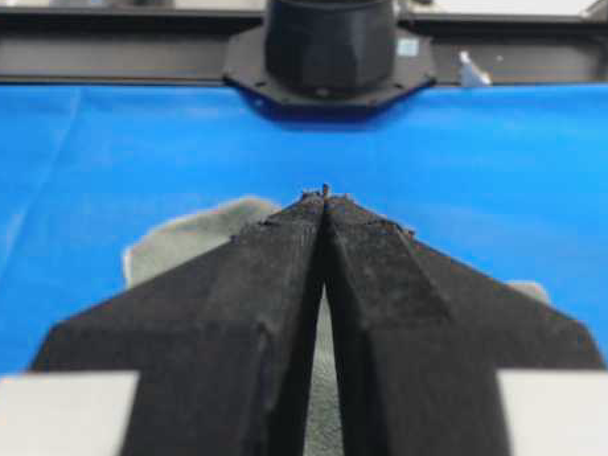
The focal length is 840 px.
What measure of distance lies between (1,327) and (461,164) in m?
0.377

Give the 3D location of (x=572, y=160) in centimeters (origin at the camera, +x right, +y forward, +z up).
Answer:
(22.5, 69.9, 5.6)

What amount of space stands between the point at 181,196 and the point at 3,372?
0.209m

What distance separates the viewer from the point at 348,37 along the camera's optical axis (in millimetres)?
724

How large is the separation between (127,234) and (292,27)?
24.6 centimetres

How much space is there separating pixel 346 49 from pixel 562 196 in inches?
8.81

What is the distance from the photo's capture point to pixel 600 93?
79.0cm

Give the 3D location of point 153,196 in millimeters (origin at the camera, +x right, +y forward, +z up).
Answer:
(-117, 655, 25)

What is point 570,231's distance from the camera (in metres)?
0.616

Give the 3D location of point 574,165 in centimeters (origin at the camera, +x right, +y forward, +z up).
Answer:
(22.3, 69.0, 5.1)

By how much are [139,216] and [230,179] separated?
0.085 meters

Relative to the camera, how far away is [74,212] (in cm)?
63.7

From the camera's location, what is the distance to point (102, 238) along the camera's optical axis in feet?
1.996

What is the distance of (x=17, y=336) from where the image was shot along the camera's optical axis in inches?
20.54

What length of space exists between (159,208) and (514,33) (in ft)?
1.554

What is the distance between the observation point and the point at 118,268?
57.8 centimetres

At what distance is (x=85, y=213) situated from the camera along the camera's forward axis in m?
0.635

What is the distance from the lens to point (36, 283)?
1.851 ft
